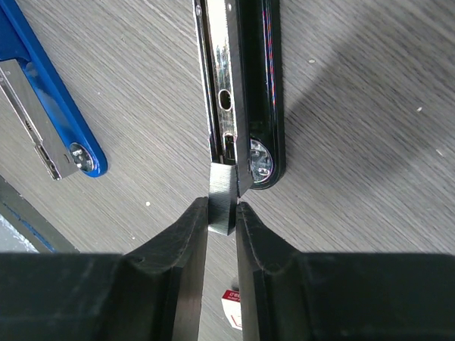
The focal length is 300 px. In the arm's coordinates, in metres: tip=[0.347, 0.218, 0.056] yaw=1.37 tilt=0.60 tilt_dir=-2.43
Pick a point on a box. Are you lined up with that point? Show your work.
Box: at (232, 296)
Where the gripper would land if lowered straight down: (221, 206)
Error right in the picture: about -0.010 m (measured in the arm's xy plane; from this camera angle, the point appears right of the landing spot)
Error up in the picture: about -0.118 m
Picture right, in the arm's axes = (cos(yaw), sin(yaw)) = (cos(1.37), sin(1.37)) = (0.199, 0.980)
Picture up, in the arm's axes = (-sin(yaw), cos(yaw)) = (-0.980, 0.199)
Move = error right * picture right + error up * picture up = -0.010 * (0.199, 0.980) + (-0.118) * (-0.980, 0.199) = (0.114, -0.033) m
Goal = tip + move = (0.347, 0.218) + (0.114, -0.033) = (0.461, 0.185) m
Distance to move = sqrt(0.114^2 + (-0.033)^2) = 0.119 m
Lined up (within 0.02 m)? 0.119 >= 0.02, so no
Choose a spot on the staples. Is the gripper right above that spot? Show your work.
Staples: at (223, 197)
Where the gripper would land if lowered straight down: (221, 206)
Error right in the picture: about 0.005 m
Error up in the picture: about 0.010 m
Picture right, in the arm's axes = (cos(yaw), sin(yaw)) = (cos(1.37), sin(1.37)) = (0.199, 0.980)
Picture up, in the arm's axes = (-sin(yaw), cos(yaw)) = (-0.980, 0.199)
Move = error right * picture right + error up * picture up = 0.005 * (0.199, 0.980) + 0.010 * (-0.980, 0.199) = (-0.009, 0.007) m
Goal = tip + move = (0.347, 0.218) + (-0.009, 0.007) = (0.338, 0.225) m
Distance to move = sqrt((-0.009)^2 + 0.007^2) = 0.011 m
Lined up (within 0.02 m)? 0.011 < 0.02, so yes
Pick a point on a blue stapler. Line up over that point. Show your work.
Blue stapler: at (36, 95)
Where the gripper would land if lowered straight down: (221, 206)
Error right in the picture: about -0.174 m
Error up in the picture: about 0.027 m
Picture right, in the arm's axes = (cos(yaw), sin(yaw)) = (cos(1.37), sin(1.37)) = (0.199, 0.980)
Picture up, in the arm's axes = (-sin(yaw), cos(yaw)) = (-0.980, 0.199)
Move = error right * picture right + error up * picture up = -0.174 * (0.199, 0.980) + 0.027 * (-0.980, 0.199) = (-0.061, -0.165) m
Goal = tip + move = (0.347, 0.218) + (-0.061, -0.165) = (0.286, 0.053) m
Distance to move = sqrt((-0.061)^2 + (-0.165)^2) = 0.176 m
Already lined up (within 0.02 m)? 0.176 >= 0.02, so no
